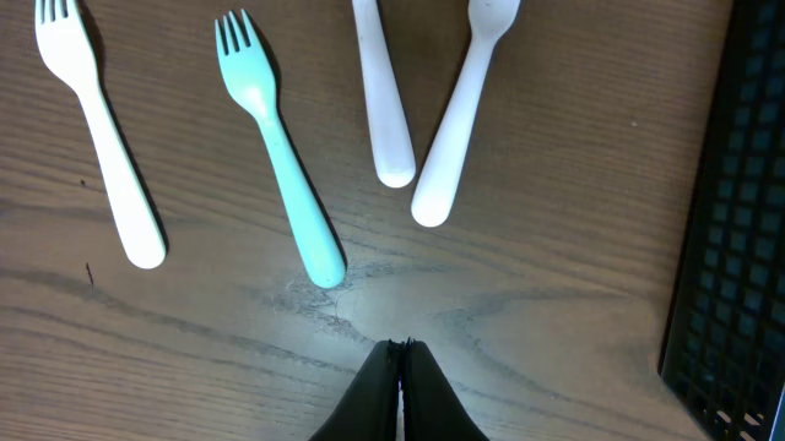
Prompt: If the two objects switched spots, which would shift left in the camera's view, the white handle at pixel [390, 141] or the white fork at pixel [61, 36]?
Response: the white handle

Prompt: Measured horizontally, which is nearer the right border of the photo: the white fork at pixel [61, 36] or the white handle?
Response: the white handle

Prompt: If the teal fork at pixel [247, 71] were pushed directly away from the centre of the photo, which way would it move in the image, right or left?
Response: left

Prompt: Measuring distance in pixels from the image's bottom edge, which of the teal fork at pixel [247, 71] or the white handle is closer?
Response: the white handle

